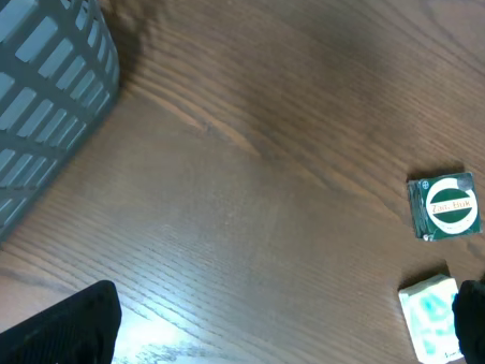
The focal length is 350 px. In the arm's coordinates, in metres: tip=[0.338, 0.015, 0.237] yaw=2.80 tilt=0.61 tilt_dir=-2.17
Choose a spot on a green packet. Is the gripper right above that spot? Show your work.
Green packet: pixel (444, 204)
Going straight down, the gripper lands at: (236, 246)
Offset right in the image ≈ 0.203 m
Offset up in the image ≈ 0.043 m
Image right, in the arm's axes = (cos(yaw), sin(yaw)) = (cos(2.80), sin(2.80)) = (-0.942, 0.335)
Image up, in the arm's axes = (-sin(yaw), cos(yaw)) = (-0.335, -0.942)
Move = offset right × image right + offset up × image up = 0.203 × (-0.942, 0.335) + 0.043 × (-0.335, -0.942) = (-0.206, 0.027) m
Target = tip + move = (0.338, 0.015) + (-0.206, 0.027) = (0.132, 0.042) m
Distance to move = √((-0.206)² + 0.027²) = 0.208 m
Lined up (within 0.02 m)? 0.208 ≥ 0.02, so no
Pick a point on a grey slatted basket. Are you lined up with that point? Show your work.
Grey slatted basket: pixel (29, 57)
Going straight down, the gripper lands at: (236, 246)
Offset right in the image ≈ -0.119 m
Offset up in the image ≈ 0.106 m
Image right, in the arm's axes = (cos(yaw), sin(yaw)) = (cos(2.80), sin(2.80)) = (-0.942, 0.335)
Image up, in the arm's axes = (-sin(yaw), cos(yaw)) = (-0.335, -0.942)
Move = offset right × image right + offset up × image up = -0.119 × (-0.942, 0.335) + 0.106 × (-0.335, -0.942) = (0.077, -0.140) m
Target = tip + move = (0.338, 0.015) + (0.077, -0.140) = (0.415, -0.125) m
Distance to move = √(0.077² + (-0.140)²) = 0.160 m
Lined up (within 0.02 m)? 0.160 ≥ 0.02, so no
